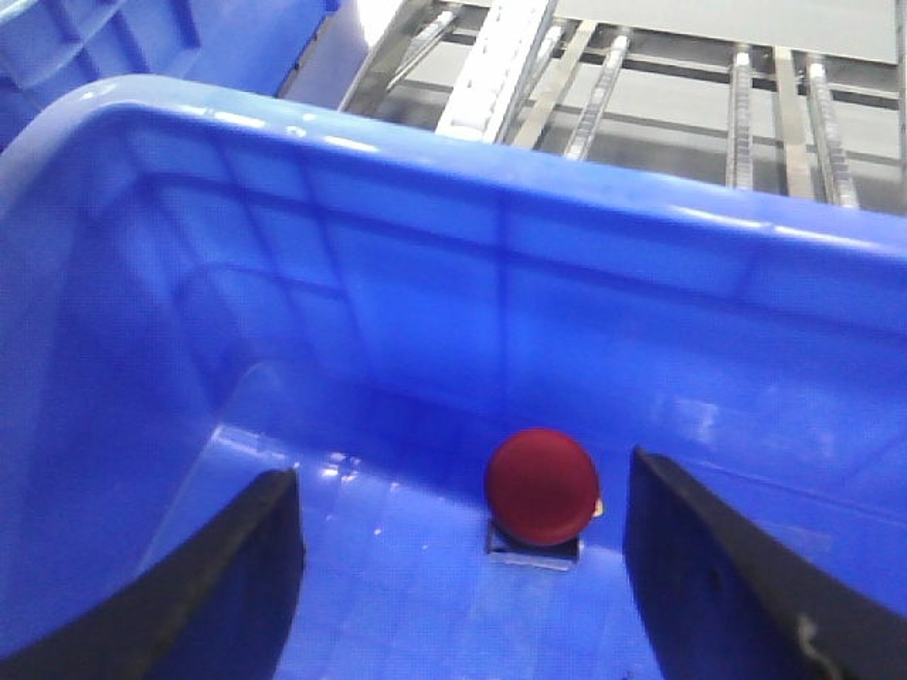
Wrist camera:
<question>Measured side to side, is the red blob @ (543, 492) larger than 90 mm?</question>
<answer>nope</answer>
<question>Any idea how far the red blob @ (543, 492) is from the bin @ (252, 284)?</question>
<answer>about 141 mm</answer>
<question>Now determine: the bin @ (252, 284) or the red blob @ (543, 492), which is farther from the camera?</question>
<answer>the bin</answer>
